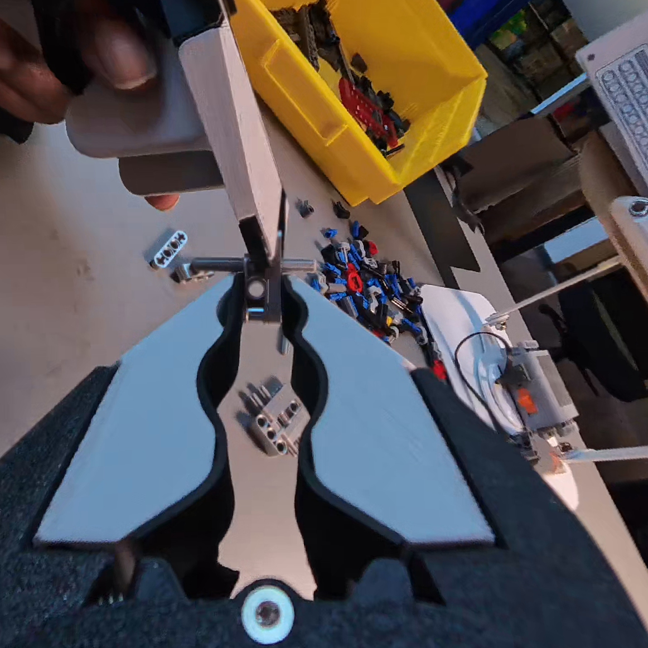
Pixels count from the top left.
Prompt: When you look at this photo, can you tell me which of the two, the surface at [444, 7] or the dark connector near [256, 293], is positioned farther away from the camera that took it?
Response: The surface at [444, 7]

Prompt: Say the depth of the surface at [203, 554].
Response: 7.2 cm

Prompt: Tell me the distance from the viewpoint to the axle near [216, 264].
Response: 13.9 cm

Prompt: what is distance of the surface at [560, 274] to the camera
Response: 385.9 cm

